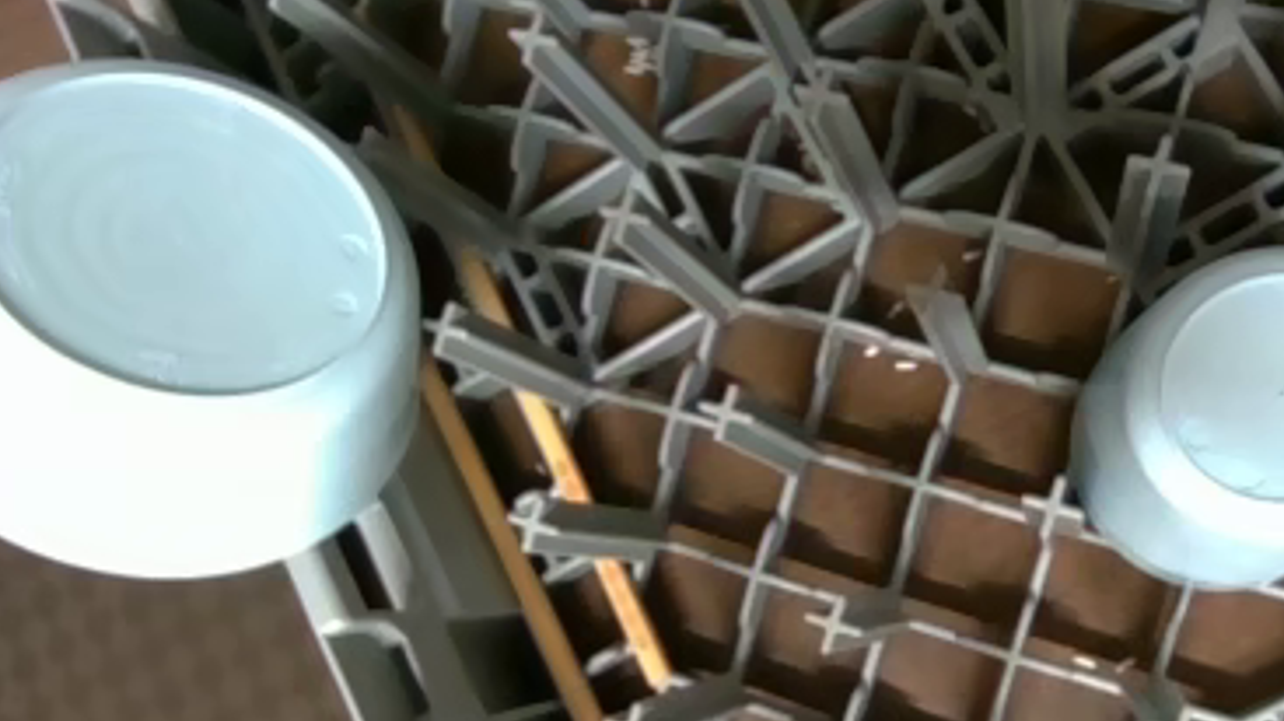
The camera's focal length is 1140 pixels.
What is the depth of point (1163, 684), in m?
0.302
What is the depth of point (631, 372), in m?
0.347
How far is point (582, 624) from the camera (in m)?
0.347
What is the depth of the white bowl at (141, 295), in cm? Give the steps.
Real size ≈ 11.1 cm
Edges: (138, 64), (138, 575)
Apparent size = 575 - 64 = 511 px
Depth = focal length * real size / apparent size = 1140 * 11.1 / 511 = 24.8 cm
